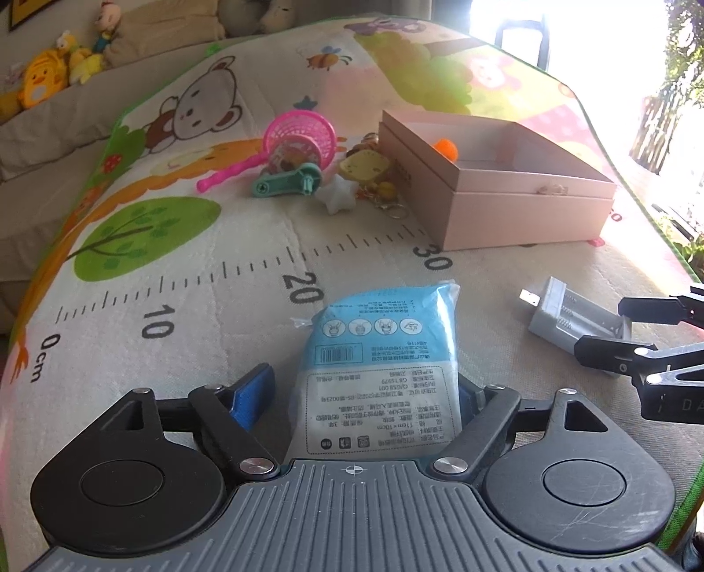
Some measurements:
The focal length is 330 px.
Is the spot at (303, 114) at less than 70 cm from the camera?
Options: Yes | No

Yes

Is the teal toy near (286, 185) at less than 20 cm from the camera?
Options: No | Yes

No

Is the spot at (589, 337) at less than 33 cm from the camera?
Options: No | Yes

Yes

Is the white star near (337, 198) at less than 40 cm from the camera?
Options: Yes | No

Yes

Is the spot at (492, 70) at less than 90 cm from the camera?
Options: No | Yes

Yes

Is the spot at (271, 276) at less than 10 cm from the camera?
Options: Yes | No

No

